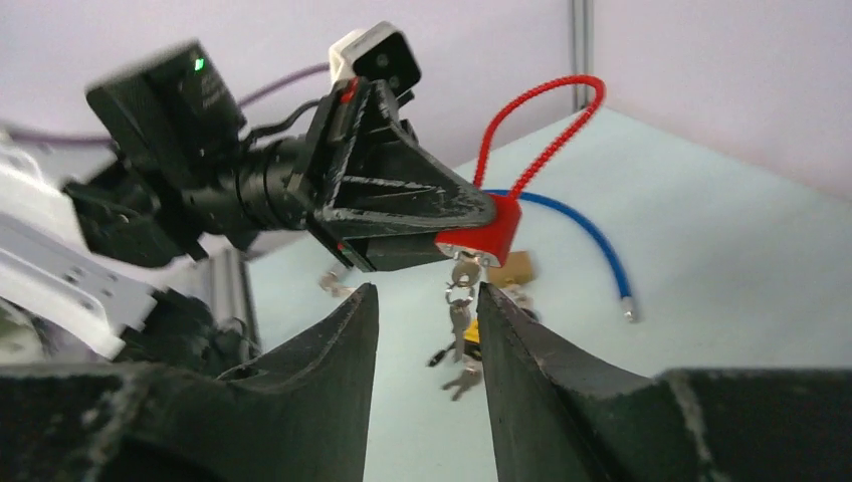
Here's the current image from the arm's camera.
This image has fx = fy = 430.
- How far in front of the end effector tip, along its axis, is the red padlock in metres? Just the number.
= 0.043
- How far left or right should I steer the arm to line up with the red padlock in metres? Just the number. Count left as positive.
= -0.025
